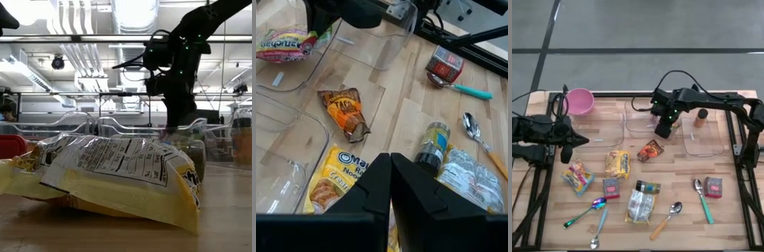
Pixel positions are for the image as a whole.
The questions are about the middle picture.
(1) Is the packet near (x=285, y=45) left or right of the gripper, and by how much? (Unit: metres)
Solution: left by 0.156 m
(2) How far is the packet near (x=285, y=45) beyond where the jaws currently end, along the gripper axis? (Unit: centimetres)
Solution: about 33.9 cm
